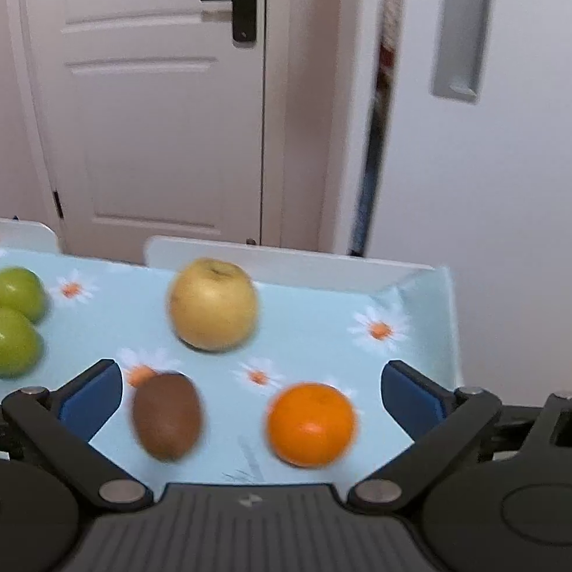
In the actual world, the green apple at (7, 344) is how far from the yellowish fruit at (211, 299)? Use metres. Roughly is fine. approximately 0.16 m
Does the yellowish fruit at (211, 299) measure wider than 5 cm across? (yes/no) yes
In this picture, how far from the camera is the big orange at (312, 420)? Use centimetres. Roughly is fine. approximately 25 cm
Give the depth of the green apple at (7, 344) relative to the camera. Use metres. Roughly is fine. approximately 0.29 m
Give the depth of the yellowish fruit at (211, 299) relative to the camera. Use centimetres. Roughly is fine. approximately 32 cm
